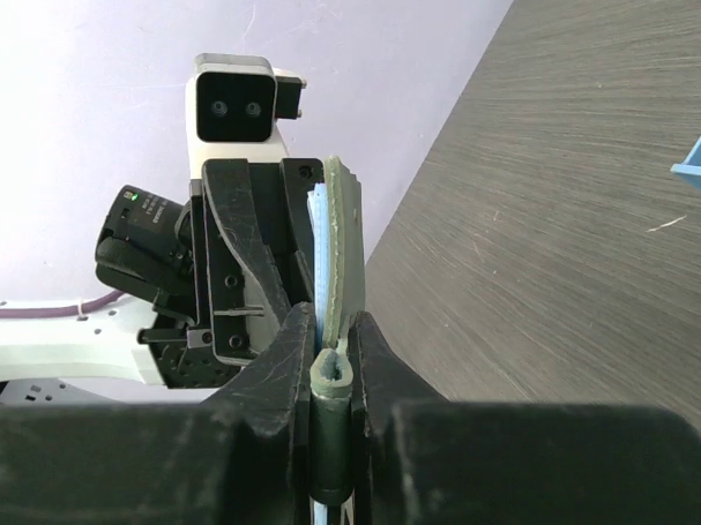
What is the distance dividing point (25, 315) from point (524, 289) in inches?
15.60

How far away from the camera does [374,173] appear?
780mm

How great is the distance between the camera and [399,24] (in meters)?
0.717

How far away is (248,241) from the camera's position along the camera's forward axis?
0.222m

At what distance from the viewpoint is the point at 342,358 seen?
3.93 inches

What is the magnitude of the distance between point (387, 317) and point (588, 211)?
283 mm

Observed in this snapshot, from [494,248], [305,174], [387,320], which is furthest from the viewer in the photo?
[387,320]

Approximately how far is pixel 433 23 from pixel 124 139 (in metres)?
0.474

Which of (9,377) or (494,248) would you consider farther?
(494,248)

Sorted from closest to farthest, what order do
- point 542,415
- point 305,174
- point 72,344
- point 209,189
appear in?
point 542,415, point 209,189, point 305,174, point 72,344

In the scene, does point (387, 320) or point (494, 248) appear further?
point (387, 320)

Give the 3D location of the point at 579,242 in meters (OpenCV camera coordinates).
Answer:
(0.174, -0.015, 0.380)

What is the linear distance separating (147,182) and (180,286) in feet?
1.451

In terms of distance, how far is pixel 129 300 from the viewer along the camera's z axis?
1.247 feet

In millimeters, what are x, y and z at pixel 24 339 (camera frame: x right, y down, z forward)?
(-242, 58, 366)

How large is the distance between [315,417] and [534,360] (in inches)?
13.27

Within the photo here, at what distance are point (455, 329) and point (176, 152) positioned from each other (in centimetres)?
47.6

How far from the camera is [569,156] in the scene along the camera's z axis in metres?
0.433

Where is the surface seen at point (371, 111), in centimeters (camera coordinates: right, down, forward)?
(3.1, -22.7, 74.9)

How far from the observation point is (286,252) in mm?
240

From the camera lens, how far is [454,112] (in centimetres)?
68.8

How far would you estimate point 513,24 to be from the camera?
25.13 inches

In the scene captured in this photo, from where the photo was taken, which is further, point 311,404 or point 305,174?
point 305,174
